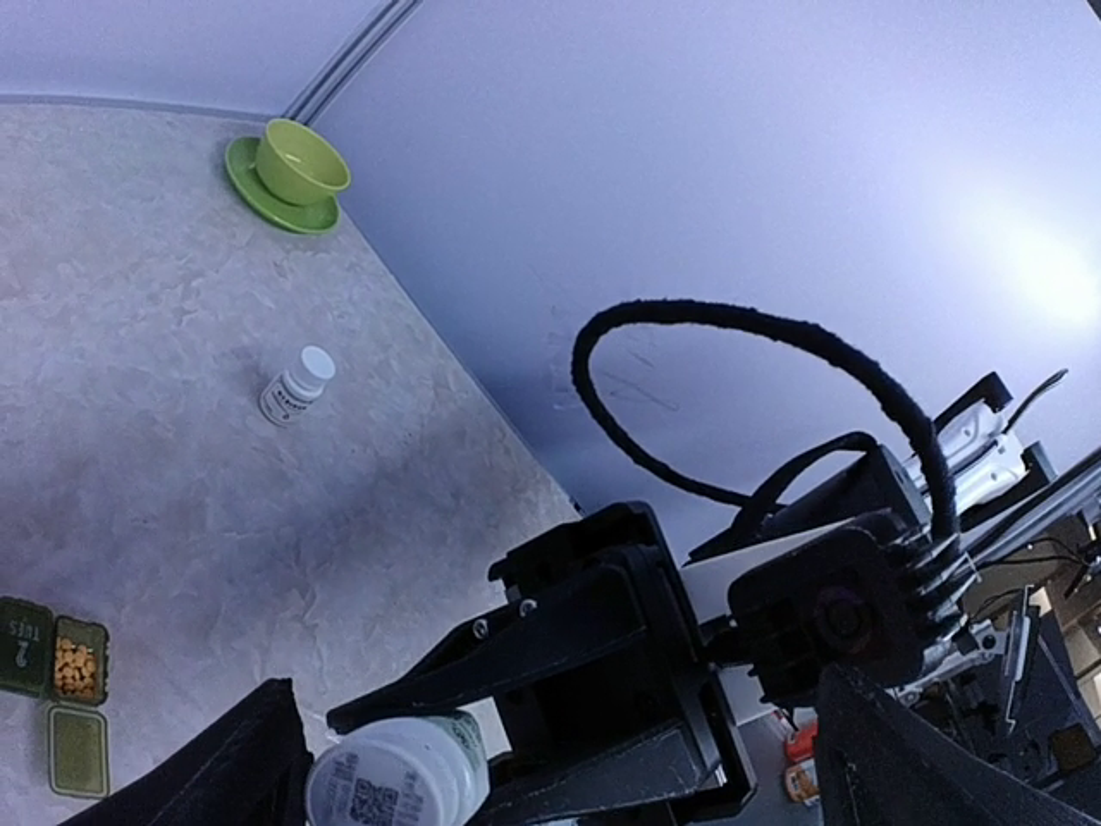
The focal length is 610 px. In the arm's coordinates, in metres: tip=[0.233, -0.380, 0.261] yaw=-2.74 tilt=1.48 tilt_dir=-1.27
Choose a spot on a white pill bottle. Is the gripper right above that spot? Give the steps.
White pill bottle: pixel (403, 770)
Where the gripper would land: (469, 751)
Offset right in the picture ≈ -0.018 m
Offset up in the picture ≈ -0.011 m
Picture right, in the arm's axes = (cos(yaw), sin(yaw)) = (cos(-2.74), sin(-2.74)) = (-0.920, -0.391)
Picture up, in the arm's axes = (-sin(yaw), cos(yaw)) = (0.391, -0.920)
Move = offset right * picture right + offset up * picture up = -0.018 * (-0.920, -0.391) + (-0.011) * (0.391, -0.920) = (0.012, 0.017) m
New position = tip + move = (0.233, -0.380) + (0.012, 0.017) = (0.245, -0.363) m
Distance to move = sqrt(0.012^2 + 0.017^2) = 0.021 m
Lined up (within 0.02 m)? 0.021 >= 0.02, so no
